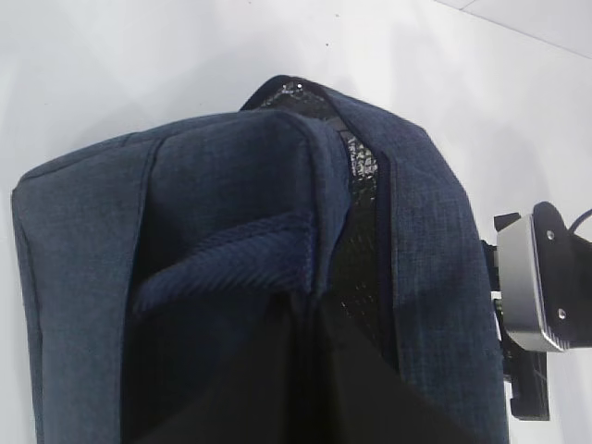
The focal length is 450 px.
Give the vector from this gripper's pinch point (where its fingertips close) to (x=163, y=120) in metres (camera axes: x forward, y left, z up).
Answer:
(0.200, 0.095, 0.092)

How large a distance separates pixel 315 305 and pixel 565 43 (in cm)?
68.9

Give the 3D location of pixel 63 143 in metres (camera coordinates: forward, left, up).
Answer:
(0.283, 0.143, 0.039)

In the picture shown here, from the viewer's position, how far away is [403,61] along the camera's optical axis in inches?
18.60

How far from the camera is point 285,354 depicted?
0.09m

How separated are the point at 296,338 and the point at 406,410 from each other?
3.1cm

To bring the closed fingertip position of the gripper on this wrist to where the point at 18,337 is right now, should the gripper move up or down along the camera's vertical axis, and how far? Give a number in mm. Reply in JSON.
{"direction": "down", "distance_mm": 39}

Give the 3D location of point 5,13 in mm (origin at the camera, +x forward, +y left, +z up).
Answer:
(279, 177, 118)

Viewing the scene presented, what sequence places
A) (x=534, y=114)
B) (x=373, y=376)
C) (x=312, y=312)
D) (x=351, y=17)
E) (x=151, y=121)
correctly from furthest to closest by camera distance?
(x=534, y=114)
(x=351, y=17)
(x=151, y=121)
(x=312, y=312)
(x=373, y=376)

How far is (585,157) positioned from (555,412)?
34.5 centimetres

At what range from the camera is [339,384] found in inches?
3.00

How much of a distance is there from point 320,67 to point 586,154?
451 mm

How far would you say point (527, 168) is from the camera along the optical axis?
558 mm

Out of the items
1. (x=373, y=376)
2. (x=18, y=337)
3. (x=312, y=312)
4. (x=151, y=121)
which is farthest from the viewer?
(x=151, y=121)

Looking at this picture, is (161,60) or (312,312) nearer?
(312,312)

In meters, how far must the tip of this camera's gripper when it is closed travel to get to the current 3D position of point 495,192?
0.46

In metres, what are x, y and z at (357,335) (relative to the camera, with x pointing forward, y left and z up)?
(0.095, -0.013, -0.027)

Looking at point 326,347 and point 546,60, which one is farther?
point 546,60

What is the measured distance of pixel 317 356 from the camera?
0.300ft

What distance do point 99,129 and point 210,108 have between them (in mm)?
81

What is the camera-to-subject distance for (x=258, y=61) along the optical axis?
373 mm

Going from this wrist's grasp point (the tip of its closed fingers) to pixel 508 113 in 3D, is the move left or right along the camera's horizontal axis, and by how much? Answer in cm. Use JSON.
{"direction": "right", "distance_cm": 25.6}

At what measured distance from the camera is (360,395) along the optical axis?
0.242 feet

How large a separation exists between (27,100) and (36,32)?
0.150 feet

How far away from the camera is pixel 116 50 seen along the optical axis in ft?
1.02

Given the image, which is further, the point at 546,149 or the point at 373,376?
the point at 546,149

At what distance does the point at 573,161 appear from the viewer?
0.62 metres
